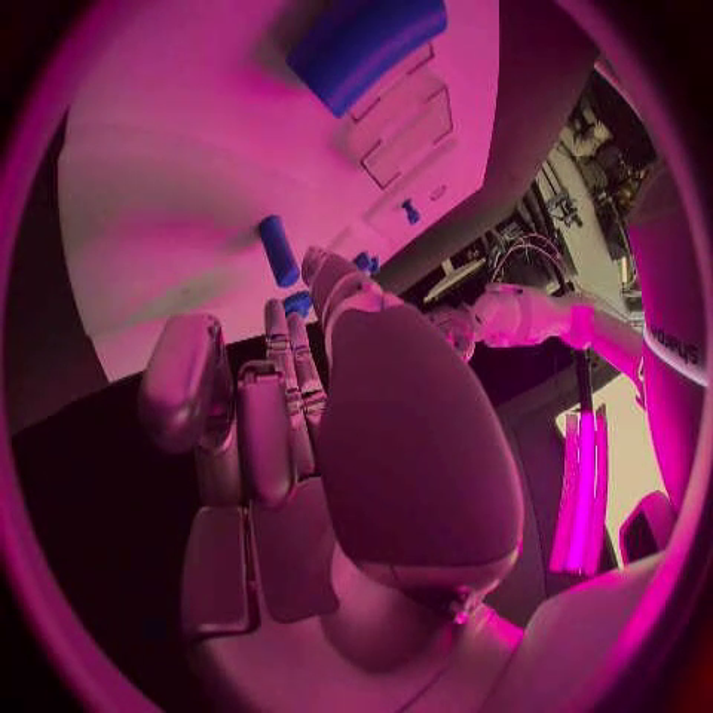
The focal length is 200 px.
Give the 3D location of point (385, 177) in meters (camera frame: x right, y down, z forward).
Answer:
(0.024, -0.103, 0.122)

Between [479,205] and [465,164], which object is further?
[479,205]

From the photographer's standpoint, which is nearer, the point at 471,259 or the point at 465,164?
the point at 465,164

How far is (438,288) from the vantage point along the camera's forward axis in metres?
1.53

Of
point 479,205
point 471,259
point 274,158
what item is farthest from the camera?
point 471,259

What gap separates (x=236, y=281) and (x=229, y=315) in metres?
0.05

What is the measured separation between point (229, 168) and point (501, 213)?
0.66 meters

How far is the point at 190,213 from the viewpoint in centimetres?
7.9

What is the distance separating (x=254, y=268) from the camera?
0.16 m

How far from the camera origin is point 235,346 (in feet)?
0.85

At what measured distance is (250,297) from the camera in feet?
0.63

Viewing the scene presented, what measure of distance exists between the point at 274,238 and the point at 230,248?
0.04 m

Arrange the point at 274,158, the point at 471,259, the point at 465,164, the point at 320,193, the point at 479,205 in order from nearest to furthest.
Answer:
1. the point at 274,158
2. the point at 320,193
3. the point at 465,164
4. the point at 479,205
5. the point at 471,259

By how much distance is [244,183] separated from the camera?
3.49 inches

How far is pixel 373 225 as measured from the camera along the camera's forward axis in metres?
0.20

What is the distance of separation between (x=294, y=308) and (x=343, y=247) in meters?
0.09

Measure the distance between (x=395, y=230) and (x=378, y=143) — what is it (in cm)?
15.8

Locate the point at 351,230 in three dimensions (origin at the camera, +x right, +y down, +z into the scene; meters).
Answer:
(-0.002, -0.106, 0.196)

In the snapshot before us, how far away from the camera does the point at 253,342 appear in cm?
28.6

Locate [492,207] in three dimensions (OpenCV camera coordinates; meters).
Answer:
(0.329, -0.281, 0.354)

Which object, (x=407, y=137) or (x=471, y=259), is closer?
(x=407, y=137)

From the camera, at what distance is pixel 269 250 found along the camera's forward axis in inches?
4.45

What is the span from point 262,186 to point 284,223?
3.9 centimetres
